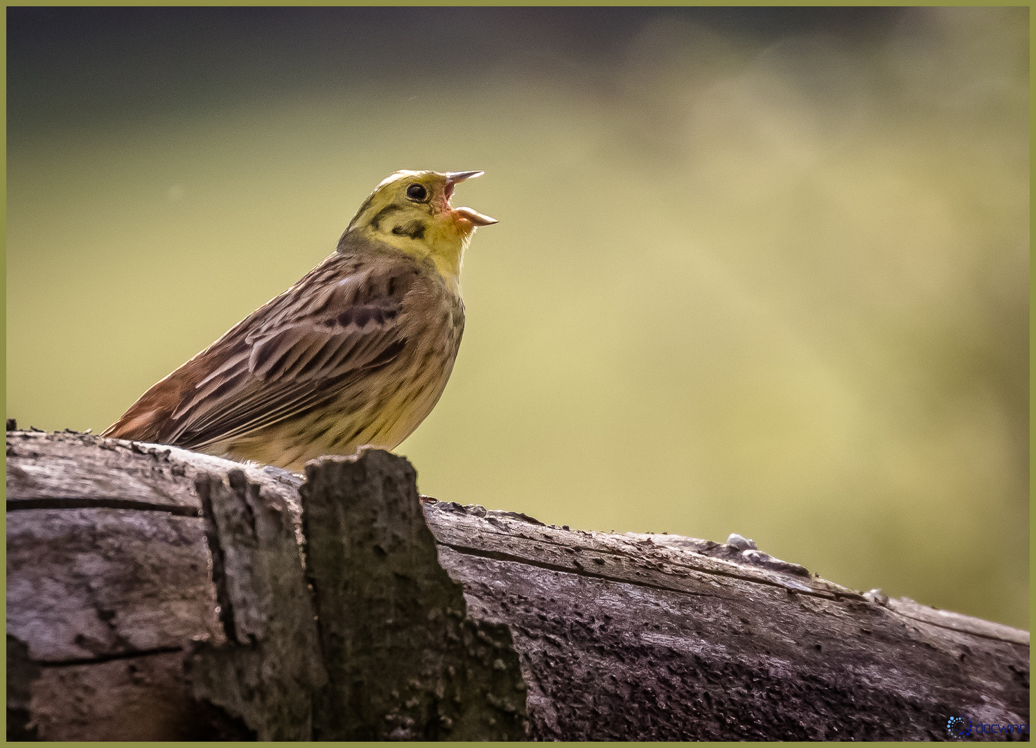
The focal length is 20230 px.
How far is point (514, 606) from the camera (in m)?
4.768
